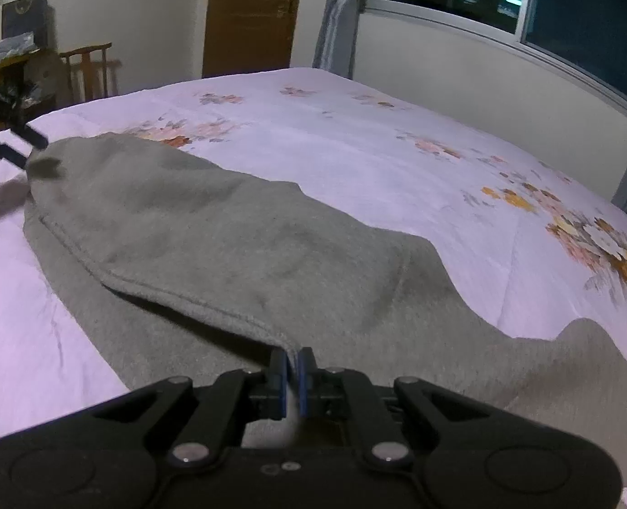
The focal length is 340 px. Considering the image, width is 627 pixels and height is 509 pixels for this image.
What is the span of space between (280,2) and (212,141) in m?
1.754

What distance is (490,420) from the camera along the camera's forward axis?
0.062m

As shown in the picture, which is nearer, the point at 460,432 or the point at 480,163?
the point at 460,432

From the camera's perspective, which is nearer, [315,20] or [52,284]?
[52,284]

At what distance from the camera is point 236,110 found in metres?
0.657

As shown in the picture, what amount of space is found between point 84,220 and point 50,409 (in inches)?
6.26

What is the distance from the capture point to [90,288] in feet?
0.626

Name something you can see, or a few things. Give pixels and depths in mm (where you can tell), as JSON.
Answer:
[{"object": "bed", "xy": [390, 148], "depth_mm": 581}, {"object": "pants", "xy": [227, 248]}]

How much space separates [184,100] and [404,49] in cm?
125.7

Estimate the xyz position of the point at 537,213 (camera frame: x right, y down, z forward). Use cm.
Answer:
(38.8, -7.8, 49.2)

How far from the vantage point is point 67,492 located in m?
0.033

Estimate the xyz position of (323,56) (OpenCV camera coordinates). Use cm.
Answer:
(6.4, -102.0, 153.7)

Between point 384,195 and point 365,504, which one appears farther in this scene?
point 384,195

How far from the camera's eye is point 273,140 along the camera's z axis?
1.728 ft

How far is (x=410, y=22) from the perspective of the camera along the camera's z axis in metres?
1.362

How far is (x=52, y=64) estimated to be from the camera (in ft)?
4.223

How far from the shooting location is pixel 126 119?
1.840 feet

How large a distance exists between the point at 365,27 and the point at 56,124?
61.67 inches
